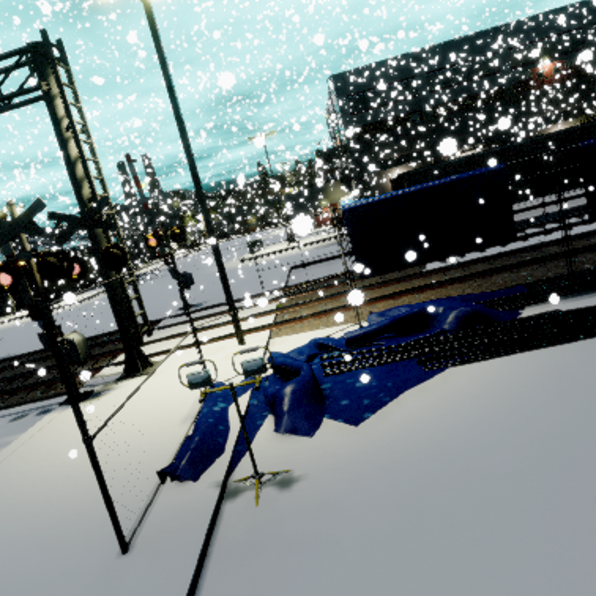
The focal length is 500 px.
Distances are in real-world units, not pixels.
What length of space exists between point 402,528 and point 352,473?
1.32m

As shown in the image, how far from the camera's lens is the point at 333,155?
187 feet

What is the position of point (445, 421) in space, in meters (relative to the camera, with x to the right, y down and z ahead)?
(2.08, 1.76, 7.34)

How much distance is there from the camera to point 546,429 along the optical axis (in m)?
6.55

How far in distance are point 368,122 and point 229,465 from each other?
50084 mm

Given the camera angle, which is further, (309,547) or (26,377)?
(26,377)

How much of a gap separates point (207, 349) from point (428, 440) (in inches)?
347

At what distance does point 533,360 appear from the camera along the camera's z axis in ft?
28.6

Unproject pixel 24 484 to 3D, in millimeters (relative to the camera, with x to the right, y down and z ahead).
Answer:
(-4639, 3161, 8271)

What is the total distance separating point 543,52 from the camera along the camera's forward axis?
5093cm

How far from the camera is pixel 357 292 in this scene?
522 cm

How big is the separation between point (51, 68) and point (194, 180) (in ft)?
14.3

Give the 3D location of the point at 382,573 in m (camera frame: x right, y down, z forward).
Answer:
(0.78, 2.57, 4.77)

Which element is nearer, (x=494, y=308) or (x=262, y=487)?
(x=262, y=487)

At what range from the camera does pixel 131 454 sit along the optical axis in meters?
8.44

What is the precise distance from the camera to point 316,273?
90.1 feet

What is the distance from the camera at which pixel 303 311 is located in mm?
16697

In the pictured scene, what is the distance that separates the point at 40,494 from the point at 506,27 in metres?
57.2

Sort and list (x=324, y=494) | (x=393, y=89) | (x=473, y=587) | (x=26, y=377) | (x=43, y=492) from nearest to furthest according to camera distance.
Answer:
(x=473, y=587) < (x=324, y=494) < (x=43, y=492) < (x=26, y=377) < (x=393, y=89)

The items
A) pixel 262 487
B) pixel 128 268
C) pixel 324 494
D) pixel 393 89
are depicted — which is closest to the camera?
pixel 324 494

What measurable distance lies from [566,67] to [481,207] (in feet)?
160

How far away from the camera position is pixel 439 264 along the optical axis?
733 inches

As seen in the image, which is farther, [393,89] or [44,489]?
[393,89]
